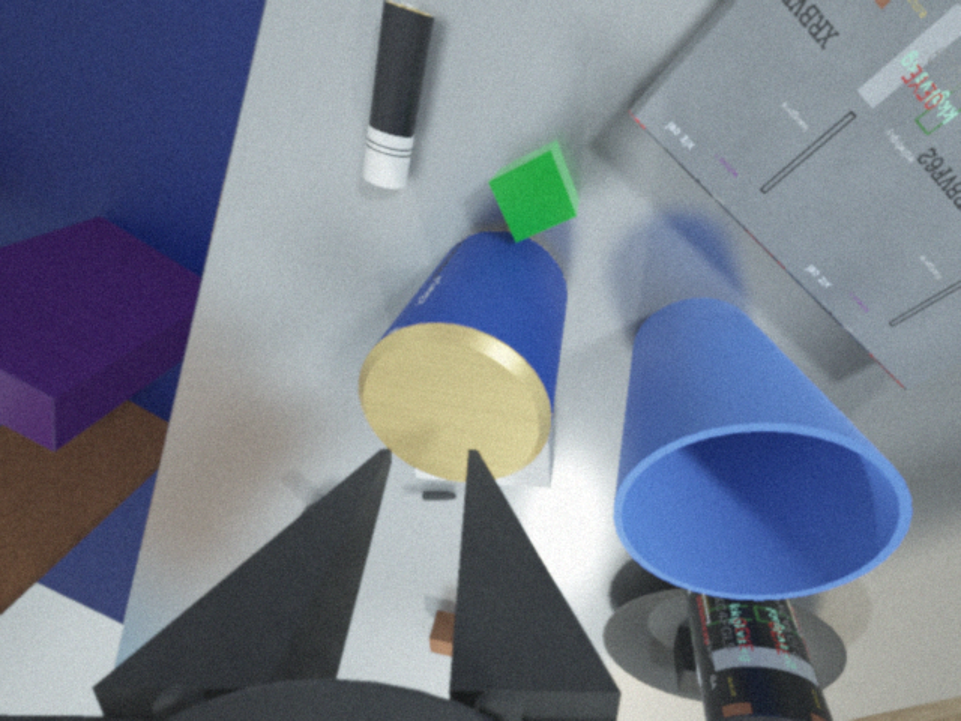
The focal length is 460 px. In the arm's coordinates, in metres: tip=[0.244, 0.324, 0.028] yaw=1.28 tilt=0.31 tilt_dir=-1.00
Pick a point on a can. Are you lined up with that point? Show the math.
Can: pixel (472, 361)
Going straight down, the gripper lands at: (456, 392)
Offset right in the image ≈ 0.006 m
Offset up in the image ≈ 0.013 m
Image right, in the arm's axes = (cos(yaw), sin(yaw)) = (cos(1.28), sin(1.28)) = (0.287, 0.958)
Image up, in the arm's axes = (-sin(yaw), cos(yaw)) = (-0.958, 0.287)
Move = offset right · image right + offset up · image up = 0.006 · (0.287, 0.958) + 0.013 · (-0.958, 0.287) = (-0.011, 0.009) m
Goal = tip + move = (0.244, 0.324) + (-0.011, 0.009) = (0.233, 0.333) m
Length of the move = √((-0.011)² + 0.009²) = 0.014 m
Lined up (within 0.02 m)? 0.014 < 0.02, so yes
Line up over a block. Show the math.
Block: pixel (535, 193)
Going straight down, the gripper lands at: (456, 392)
Offset right in the image ≈ 0.014 m
Offset up in the image ≈ 0.049 m
Image right, in the arm's axes = (cos(yaw), sin(yaw)) = (cos(1.28), sin(1.28)) = (0.287, 0.958)
Image up, in the arm's axes = (-sin(yaw), cos(yaw)) = (-0.958, 0.287)
Move = offset right · image right + offset up · image up = 0.014 · (0.287, 0.958) + 0.049 · (-0.958, 0.287) = (-0.043, 0.027) m
Goal = tip + move = (0.244, 0.324) + (-0.043, 0.027) = (0.201, 0.351) m
Length of the move = √((-0.043)² + 0.027²) = 0.051 m
Lined up to begin with (within 0.02 m)? 0.051 ≥ 0.02, so no
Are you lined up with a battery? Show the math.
Battery: pixel (397, 92)
Going straight down, the gripper lands at: (456, 392)
Offset right in the image ≈ -0.047 m
Offset up in the image ≈ 0.085 m
Image right, in the arm's axes = (cos(yaw), sin(yaw)) = (cos(1.28), sin(1.28)) = (0.287, 0.958)
Image up, in the arm's axes = (-sin(yaw), cos(yaw)) = (-0.958, 0.287)
Move = offset right · image right + offset up · image up = -0.047 · (0.287, 0.958) + 0.085 · (-0.958, 0.287) = (-0.095, -0.021) m
Goal = tip + move = (0.244, 0.324) + (-0.095, -0.021) = (0.149, 0.303) m
Length of the move = √((-0.095)² + (-0.021)²) = 0.097 m
Lined up (within 0.02 m)? 0.097 ≥ 0.02, so no
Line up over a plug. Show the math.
Plug: pixel (431, 496)
Going straight down, the gripper lands at: (456, 392)
Offset right in the image ≈ -0.052 m
Offset up in the image ≈ -0.189 m
Image right, in the arm's axes = (cos(yaw), sin(yaw)) = (cos(1.28), sin(1.28)) = (0.287, 0.958)
Image up, in the arm's axes = (-sin(yaw), cos(yaw)) = (-0.958, 0.287)
Move = offset right · image right + offset up · image up = -0.052 · (0.287, 0.958) + (-0.189) · (-0.958, 0.287) = (0.166, -0.104) m
Goal = tip + move = (0.244, 0.324) + (0.166, -0.104) = (0.410, 0.220) m
Length of the move = √(0.166² + (-0.104)²) = 0.196 m
Lined up to begin with (within 0.02 m)? 0.196 ≥ 0.02, so no
